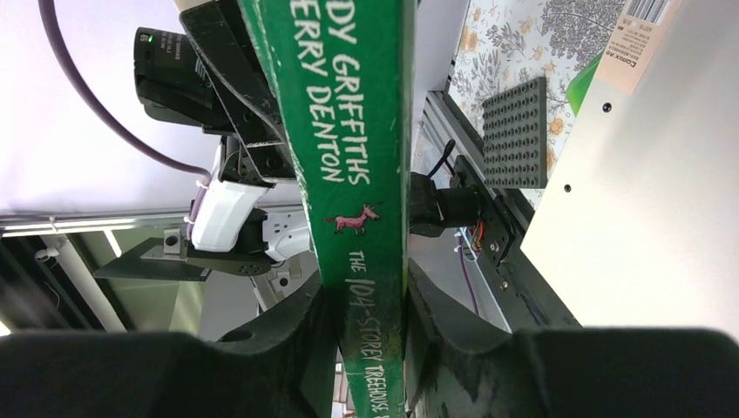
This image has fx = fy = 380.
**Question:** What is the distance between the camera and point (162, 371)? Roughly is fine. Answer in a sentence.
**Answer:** The camera is separated from point (162, 371) by 3cm.

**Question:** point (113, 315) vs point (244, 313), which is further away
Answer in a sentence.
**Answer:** Between point (113, 315) and point (244, 313), the greater distance from the camera belongs to point (113, 315).

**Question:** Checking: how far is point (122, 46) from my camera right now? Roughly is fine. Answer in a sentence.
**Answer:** Point (122, 46) lies at roughly 61cm from the camera.

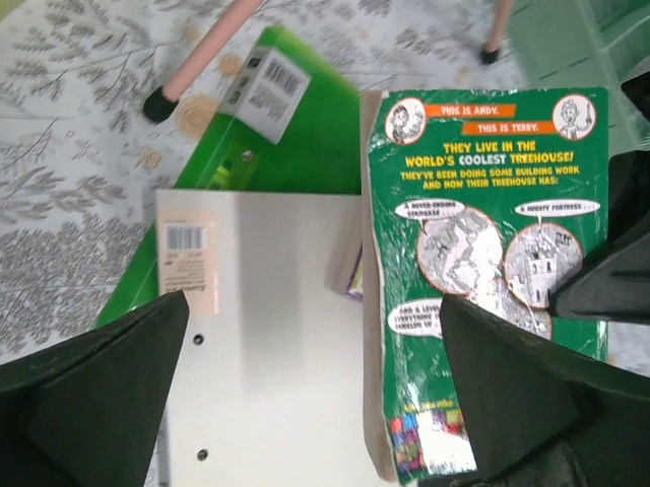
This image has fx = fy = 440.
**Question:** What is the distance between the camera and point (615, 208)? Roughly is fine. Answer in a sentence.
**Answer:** The camera is separated from point (615, 208) by 25cm.

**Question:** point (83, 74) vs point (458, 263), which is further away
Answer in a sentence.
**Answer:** Between point (83, 74) and point (458, 263), the greater distance from the camera belongs to point (83, 74).

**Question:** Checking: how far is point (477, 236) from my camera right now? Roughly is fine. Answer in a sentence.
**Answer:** Point (477, 236) lies at roughly 22cm from the camera.

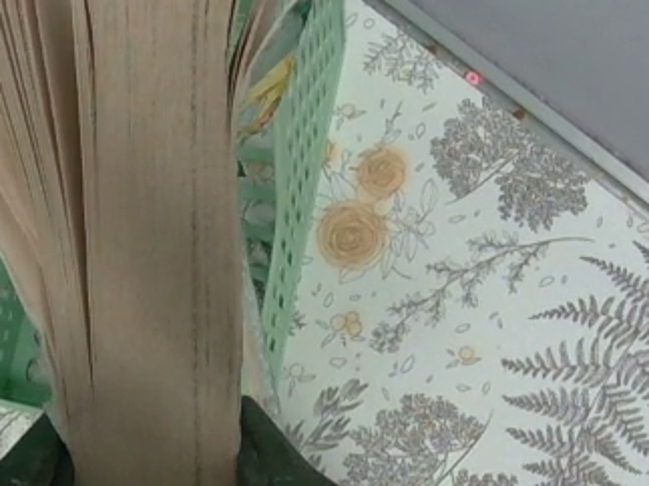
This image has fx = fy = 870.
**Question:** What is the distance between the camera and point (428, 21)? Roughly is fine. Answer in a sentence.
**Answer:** The camera is separated from point (428, 21) by 55cm.

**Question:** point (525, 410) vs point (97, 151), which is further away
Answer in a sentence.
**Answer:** Between point (525, 410) and point (97, 151), the greater distance from the camera belongs to point (525, 410).

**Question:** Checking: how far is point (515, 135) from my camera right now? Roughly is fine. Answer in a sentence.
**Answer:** Point (515, 135) lies at roughly 53cm from the camera.

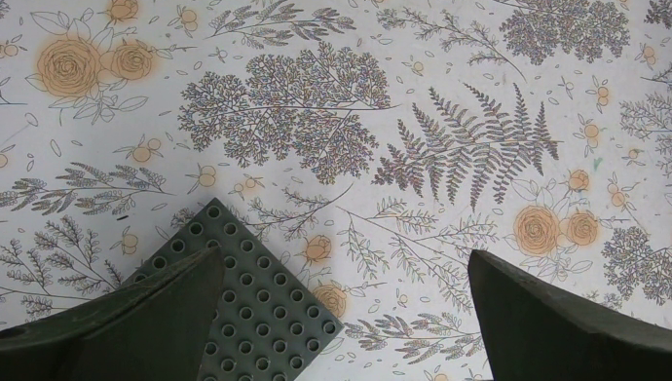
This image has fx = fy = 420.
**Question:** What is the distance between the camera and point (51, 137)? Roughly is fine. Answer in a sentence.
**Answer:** The camera is separated from point (51, 137) by 29cm.

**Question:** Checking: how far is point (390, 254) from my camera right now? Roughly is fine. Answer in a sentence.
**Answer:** Point (390, 254) lies at roughly 31cm from the camera.

